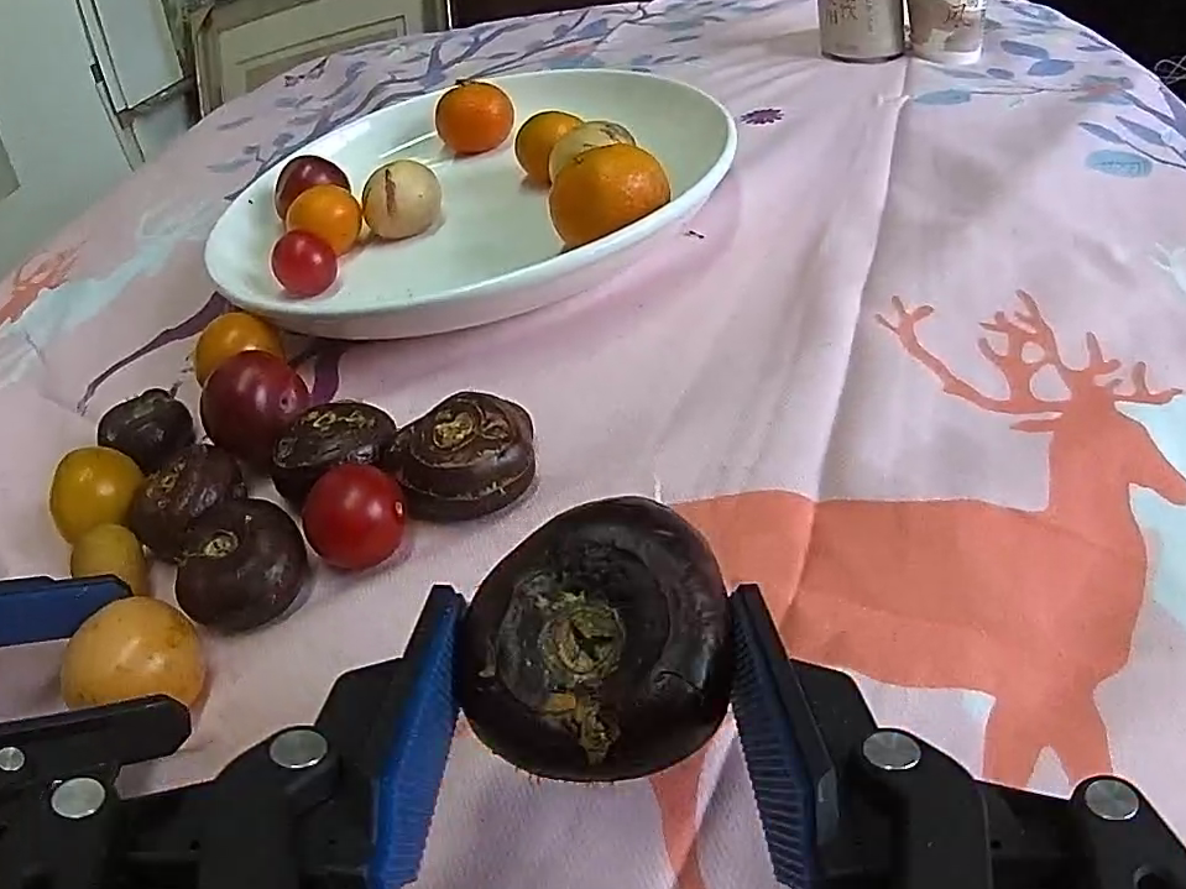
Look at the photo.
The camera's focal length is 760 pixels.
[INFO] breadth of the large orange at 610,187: 4.5 centimeters
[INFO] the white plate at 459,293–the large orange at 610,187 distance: 7.1 centimeters
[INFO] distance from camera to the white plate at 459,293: 24.5 centimeters
